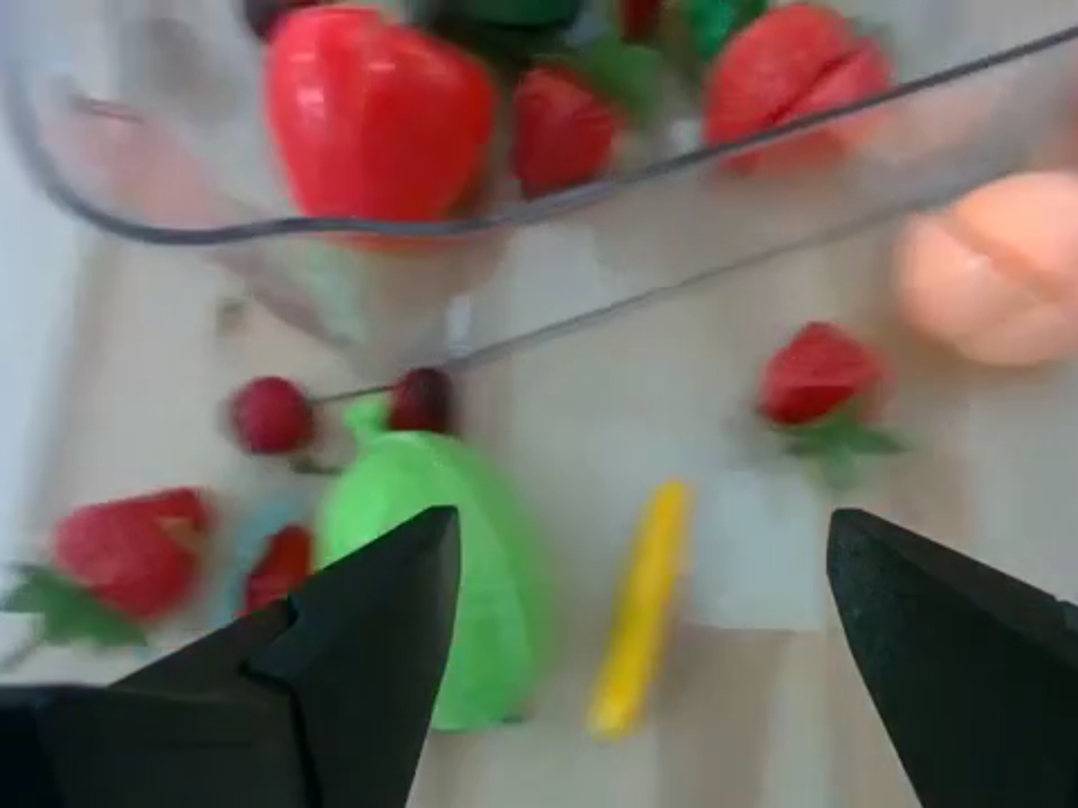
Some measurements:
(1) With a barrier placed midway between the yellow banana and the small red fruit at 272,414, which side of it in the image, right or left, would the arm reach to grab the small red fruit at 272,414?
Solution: left
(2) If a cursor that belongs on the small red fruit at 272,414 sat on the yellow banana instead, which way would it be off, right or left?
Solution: right
